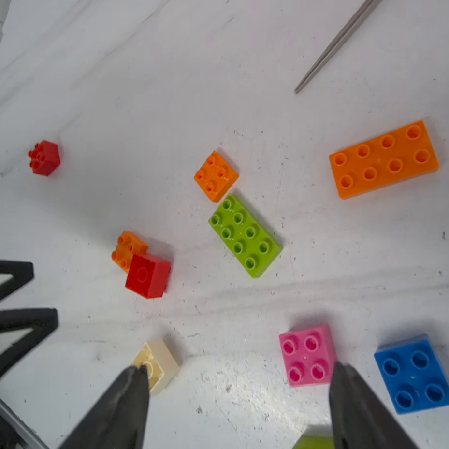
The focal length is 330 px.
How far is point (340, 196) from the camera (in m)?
0.233
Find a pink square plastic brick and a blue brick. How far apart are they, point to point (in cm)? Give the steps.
Pink square plastic brick: pixel (307, 346), depth ≈ 21.3 cm
Blue brick: pixel (407, 362), depth ≈ 18.6 cm
Difference in the image plane ≈ 5.2 cm
Depth difference = 21.3 - 18.6 = 2.7 cm
Total distance = sqrt(difference in the image plane^2 + depth difference^2) = sqrt(5.2^2 + 2.7^2) = 5.9 cm
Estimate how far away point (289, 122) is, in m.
0.274
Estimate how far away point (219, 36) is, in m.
0.332
